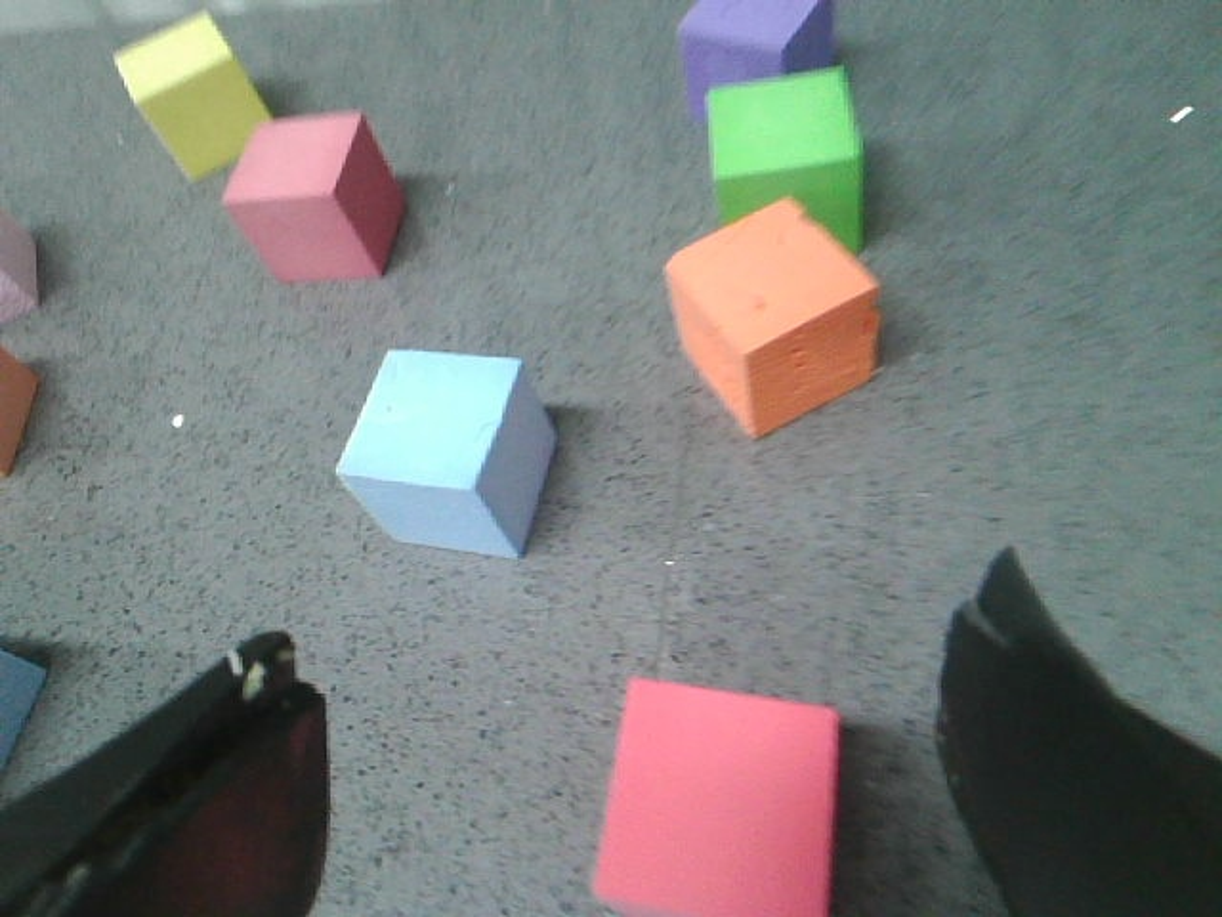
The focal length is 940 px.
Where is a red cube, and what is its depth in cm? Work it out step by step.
Location: (720, 799)
Opposite edges: (607, 793), (834, 822)
Span in the image = √((834 - 607)² + (822 - 793)²) = 229 px
Actual span ≈ 6.3 cm
Depth = focal length × actual span / span in the image = 940 × 6.3 / 229 = 25.9 cm
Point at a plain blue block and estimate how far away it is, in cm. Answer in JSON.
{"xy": [449, 453], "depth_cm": 35.3}
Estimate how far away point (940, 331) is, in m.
0.41
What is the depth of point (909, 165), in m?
0.47
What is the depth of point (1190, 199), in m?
0.42
